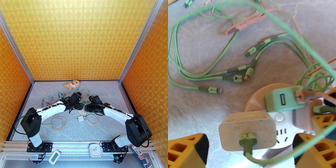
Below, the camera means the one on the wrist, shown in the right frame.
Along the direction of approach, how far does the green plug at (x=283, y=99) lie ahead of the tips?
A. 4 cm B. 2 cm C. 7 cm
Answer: A.
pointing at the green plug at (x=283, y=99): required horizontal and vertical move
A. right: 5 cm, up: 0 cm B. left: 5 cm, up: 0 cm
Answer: A.
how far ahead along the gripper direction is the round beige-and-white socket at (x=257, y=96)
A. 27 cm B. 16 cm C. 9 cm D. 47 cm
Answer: C.
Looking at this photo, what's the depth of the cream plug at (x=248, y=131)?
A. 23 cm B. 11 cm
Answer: B.
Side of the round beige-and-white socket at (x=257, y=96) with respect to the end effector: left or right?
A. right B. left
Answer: A.
